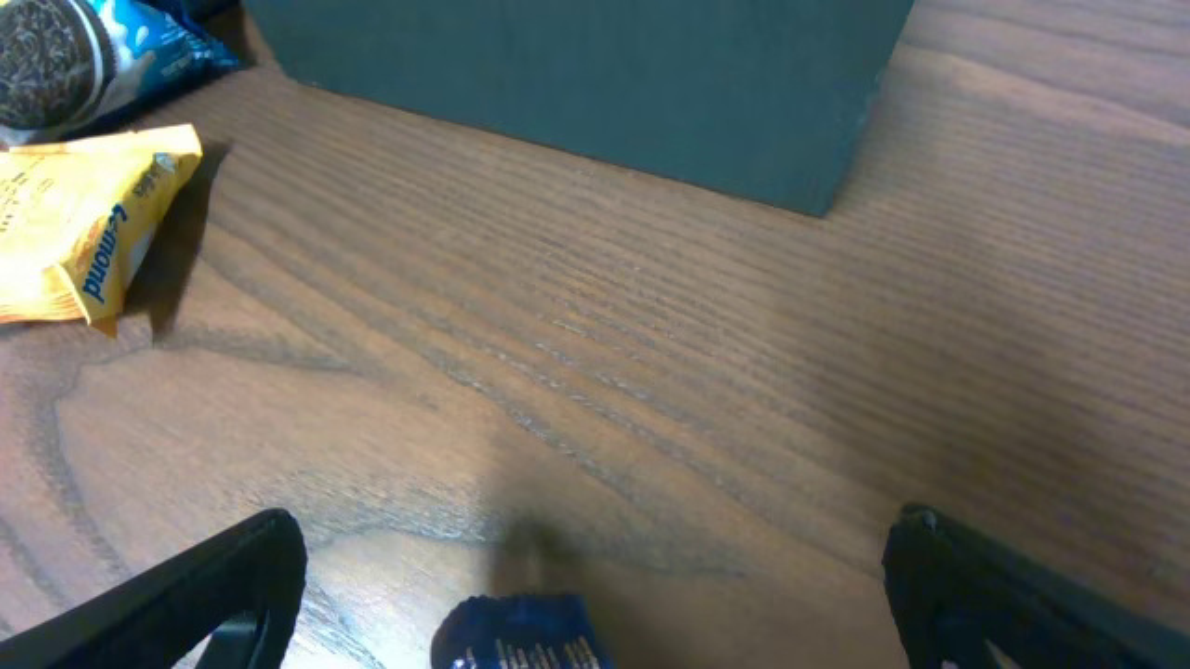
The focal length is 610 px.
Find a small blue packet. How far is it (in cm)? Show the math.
Position in the image: (527, 630)
Endpoints: (437, 631), (592, 631)
Size in the image = 592 − 437 = 155 px
Real size ≈ 3.1 cm
Depth = focal length × real size / size in the image = 610 × 3.1 / 155 = 12.2 cm
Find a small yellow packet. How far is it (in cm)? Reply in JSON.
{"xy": [88, 188], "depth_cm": 17.6}
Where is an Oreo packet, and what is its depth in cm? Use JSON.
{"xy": [97, 54], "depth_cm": 20.1}
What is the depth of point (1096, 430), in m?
0.150
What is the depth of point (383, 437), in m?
0.160
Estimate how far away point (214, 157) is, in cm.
21.3
